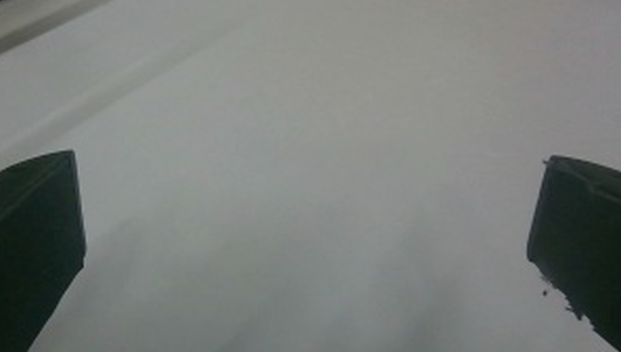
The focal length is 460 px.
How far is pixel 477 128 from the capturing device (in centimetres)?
20.1

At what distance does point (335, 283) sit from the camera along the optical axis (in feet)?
0.498

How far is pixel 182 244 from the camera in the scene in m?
0.153

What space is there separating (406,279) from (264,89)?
0.334 feet

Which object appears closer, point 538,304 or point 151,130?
point 538,304

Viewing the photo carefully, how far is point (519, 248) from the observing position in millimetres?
168

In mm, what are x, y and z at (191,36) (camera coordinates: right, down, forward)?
(-60, -70, 221)

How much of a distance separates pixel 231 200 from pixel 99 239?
1.88 inches

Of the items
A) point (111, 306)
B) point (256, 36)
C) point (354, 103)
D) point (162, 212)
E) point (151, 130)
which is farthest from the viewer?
point (256, 36)

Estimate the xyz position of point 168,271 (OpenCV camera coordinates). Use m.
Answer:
(-0.047, 0.031, 0.147)

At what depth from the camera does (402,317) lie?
0.484 ft

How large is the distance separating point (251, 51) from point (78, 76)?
0.270 feet

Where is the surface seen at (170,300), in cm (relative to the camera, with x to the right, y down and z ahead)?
(-4.4, 3.9, 14.1)

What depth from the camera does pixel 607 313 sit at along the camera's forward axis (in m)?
0.076

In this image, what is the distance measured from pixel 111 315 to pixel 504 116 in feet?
0.578

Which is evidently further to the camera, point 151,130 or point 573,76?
point 573,76

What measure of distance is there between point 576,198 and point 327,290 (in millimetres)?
87

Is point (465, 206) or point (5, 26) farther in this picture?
point (5, 26)

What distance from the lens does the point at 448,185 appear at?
0.181m

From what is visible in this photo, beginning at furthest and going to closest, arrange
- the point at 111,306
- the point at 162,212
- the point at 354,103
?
the point at 354,103, the point at 162,212, the point at 111,306

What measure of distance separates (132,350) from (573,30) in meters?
0.261

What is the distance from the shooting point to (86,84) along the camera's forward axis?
0.194 metres

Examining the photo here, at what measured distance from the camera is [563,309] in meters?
0.156
